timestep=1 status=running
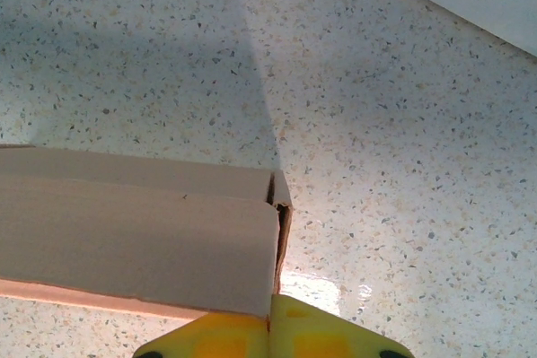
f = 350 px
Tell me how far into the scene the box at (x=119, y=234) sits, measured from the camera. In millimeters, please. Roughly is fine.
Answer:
89 millimeters.
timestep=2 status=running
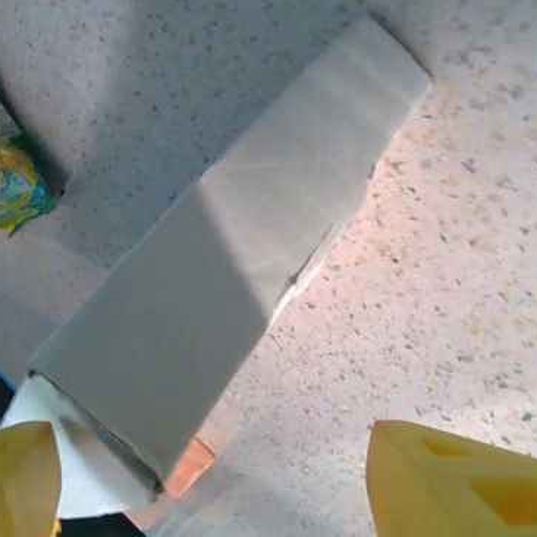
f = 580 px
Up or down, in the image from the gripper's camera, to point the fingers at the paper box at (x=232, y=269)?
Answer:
Up.
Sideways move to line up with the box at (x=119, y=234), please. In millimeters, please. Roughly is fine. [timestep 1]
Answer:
38 millimeters left.
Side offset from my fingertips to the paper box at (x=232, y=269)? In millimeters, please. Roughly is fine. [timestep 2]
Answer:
4 millimeters right.
